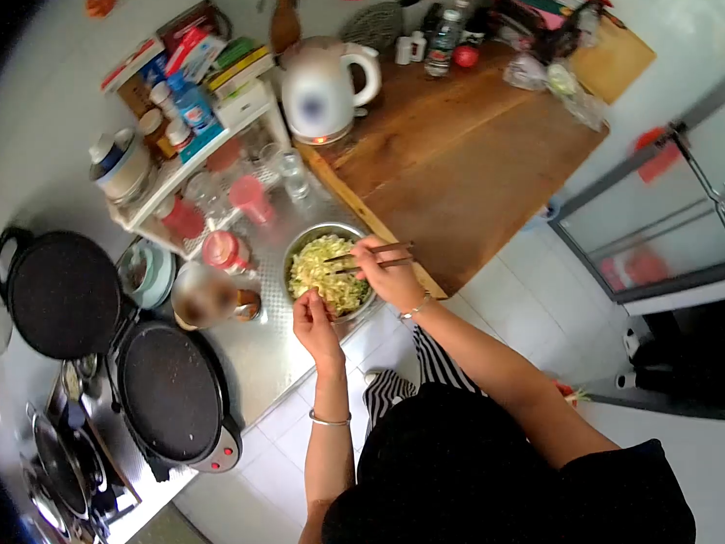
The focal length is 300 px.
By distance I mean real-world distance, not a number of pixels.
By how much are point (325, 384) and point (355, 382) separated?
94.4 cm

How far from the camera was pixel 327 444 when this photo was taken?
1.249 feet

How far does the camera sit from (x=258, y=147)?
0.668 m

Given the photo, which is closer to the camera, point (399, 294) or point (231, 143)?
point (399, 294)

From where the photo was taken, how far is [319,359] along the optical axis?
0.414 metres

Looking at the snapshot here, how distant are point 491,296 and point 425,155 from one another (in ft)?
3.315

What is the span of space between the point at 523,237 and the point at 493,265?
23.8 centimetres

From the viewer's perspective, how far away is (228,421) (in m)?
0.556

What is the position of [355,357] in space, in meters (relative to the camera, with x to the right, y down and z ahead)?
(-0.039, 0.383, 1.308)

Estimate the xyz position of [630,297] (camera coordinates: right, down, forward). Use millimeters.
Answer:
(1526, 142, 1203)

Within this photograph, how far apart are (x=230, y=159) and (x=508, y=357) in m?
0.720

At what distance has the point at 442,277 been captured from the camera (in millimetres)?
618

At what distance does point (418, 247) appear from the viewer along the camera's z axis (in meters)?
0.634

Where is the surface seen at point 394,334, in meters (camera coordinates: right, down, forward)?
(0.137, 0.275, 1.300)

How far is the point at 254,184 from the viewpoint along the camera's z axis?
594mm

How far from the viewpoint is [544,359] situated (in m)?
1.376

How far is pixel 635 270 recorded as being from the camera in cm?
109.0

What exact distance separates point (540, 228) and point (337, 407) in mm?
1492

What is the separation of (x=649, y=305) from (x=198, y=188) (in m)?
2.152
